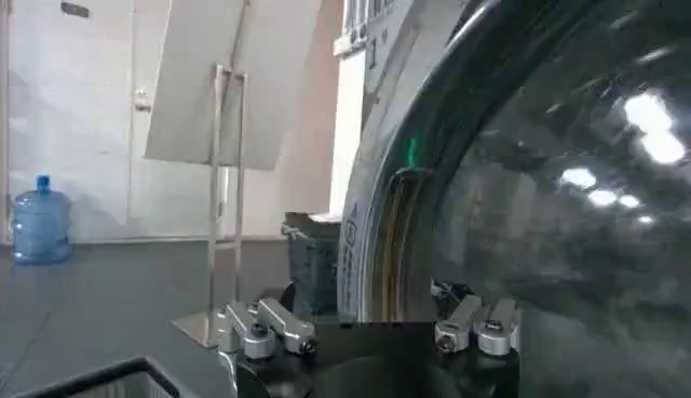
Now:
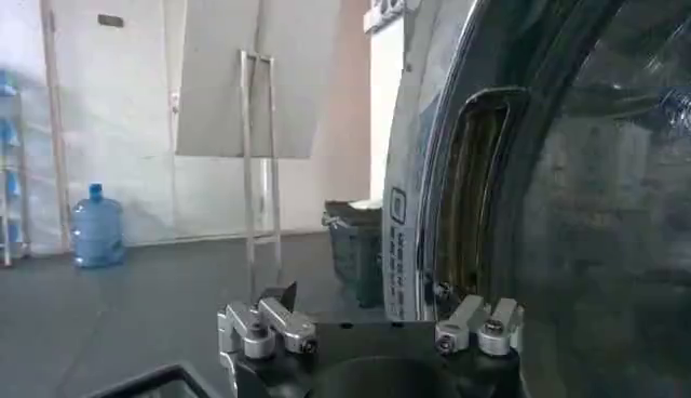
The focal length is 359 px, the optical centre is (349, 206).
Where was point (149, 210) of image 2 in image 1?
[101, 207]
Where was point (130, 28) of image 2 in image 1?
[95, 20]
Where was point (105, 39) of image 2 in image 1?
[67, 27]
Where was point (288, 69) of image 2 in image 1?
[261, 86]
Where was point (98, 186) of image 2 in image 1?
[46, 178]
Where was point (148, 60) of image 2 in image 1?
[113, 54]
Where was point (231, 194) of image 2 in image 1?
[189, 196]
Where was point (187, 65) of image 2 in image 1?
[163, 74]
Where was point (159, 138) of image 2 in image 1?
[118, 135]
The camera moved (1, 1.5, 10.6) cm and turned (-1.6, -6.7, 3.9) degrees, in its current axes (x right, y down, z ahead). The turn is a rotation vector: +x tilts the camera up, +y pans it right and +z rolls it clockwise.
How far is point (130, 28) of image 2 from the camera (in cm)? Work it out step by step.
In image 1: (95, 20)
Lens distortion: small
Corrected for the turn = (95, 20) rotated by (1.6, 6.7, -3.9) degrees = (139, 37)
Shift in x = 139 - 130 = 9 px, too small to triangulate
Depth ≈ 272.0 cm
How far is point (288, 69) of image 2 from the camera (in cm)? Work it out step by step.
In image 1: (261, 86)
Lens distortion: small
Corrected for the turn = (261, 86) rotated by (1.6, 6.7, -3.9) degrees = (296, 82)
Shift in y = 82 - 69 = 13 px
Pixels from centre = 82 - 206 = -124 px
Depth = (focal length · move down - pixels from centre · move ahead) / shift = (359 · 1.5 - (-124) · 10.6) / 13 = (538.5 - (-1314.4)) / 13 = 1852.9 / 13 = 142.5 cm
